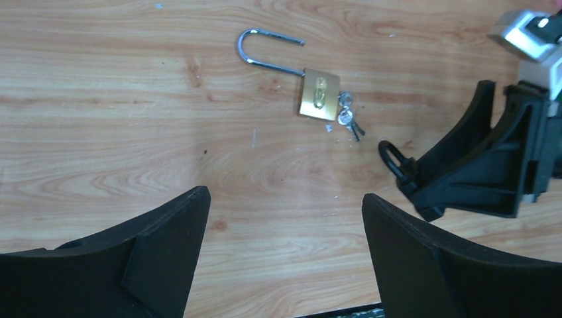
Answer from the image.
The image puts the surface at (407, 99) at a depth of thirty-nine centimetres.
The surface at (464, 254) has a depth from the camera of seven centimetres.
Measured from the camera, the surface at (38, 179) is twenty-seven centimetres away.
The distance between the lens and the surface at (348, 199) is thirty-six centimetres.
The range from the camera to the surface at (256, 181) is thirty-three centimetres.
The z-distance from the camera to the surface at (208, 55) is thirty-two centimetres.
